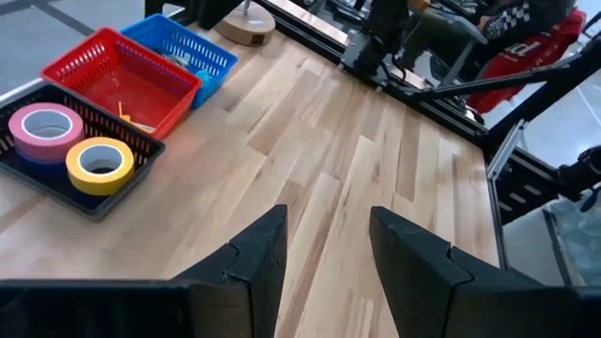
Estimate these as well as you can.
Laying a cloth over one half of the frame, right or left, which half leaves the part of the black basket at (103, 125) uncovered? right
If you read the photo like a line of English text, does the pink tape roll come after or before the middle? before
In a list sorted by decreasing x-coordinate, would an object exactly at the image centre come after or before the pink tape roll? before
